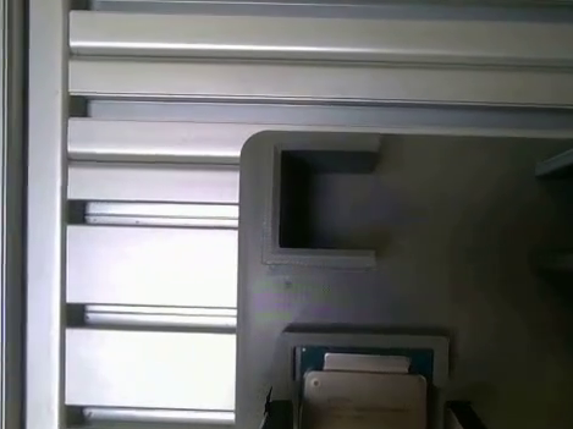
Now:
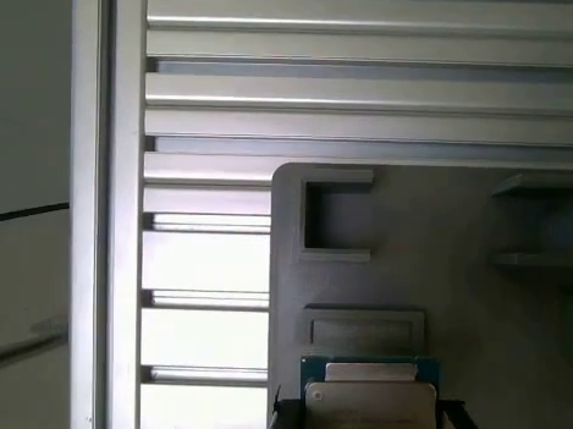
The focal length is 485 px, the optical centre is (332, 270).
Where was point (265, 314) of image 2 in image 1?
[232, 336]
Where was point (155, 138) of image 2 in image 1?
[85, 100]
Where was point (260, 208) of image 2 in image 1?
[225, 194]
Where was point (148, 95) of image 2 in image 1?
[73, 42]
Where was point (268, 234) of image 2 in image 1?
[235, 229]
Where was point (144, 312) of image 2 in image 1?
[70, 333]
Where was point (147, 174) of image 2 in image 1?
[72, 148]
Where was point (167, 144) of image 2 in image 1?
[101, 108]
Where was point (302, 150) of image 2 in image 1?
[282, 116]
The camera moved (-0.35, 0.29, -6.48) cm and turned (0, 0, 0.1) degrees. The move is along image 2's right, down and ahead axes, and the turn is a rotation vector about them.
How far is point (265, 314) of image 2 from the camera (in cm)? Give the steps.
Same point in image 1: (232, 336)
Lens distortion: small
Without the rotation = (232, 336) rotated by (0, 0, -0.1) degrees = (232, 336)
Shift in x = 232 - 265 = -33 px
Pixels from centre = 232 - 332 = -100 px
Depth = (focal length · move right - pixels from centre · move ahead) / shift = (485 · (-0.35) - (-100) · (-6.48)) / (-33) = (-169.75 - 648) / (-33) = -817.75 / (-33) = 24.8 cm
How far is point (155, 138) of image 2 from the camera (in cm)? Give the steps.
Same point in image 1: (85, 100)
Lens distortion: small
Without the rotation = (85, 100) rotated by (0, 0, -0.1) degrees = (85, 100)
Shift in x = 85 - 155 = -70 px
Pixels from centre = 85 - 332 = -247 px
Depth = (focal length · move right - pixels from centre · move ahead) / shift = (485 · (-0.35) - (-247) · (-6.48)) / (-70) = (-169.75 - 1600.56) / (-70) = -1770.31 / (-70) = 25.3 cm
